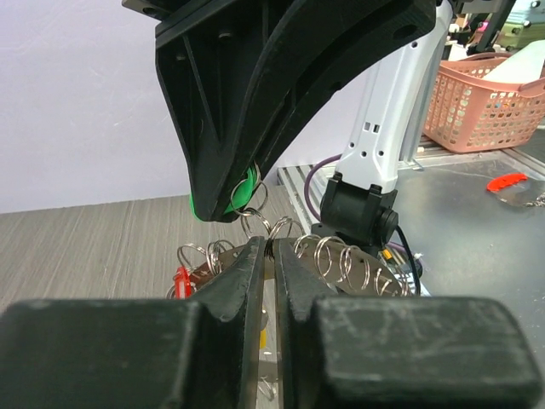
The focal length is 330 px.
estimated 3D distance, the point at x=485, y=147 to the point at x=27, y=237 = 0.966 metres
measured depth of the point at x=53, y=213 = 0.601 metres
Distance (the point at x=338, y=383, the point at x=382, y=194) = 0.360 metres
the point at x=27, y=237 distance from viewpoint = 0.545 metres
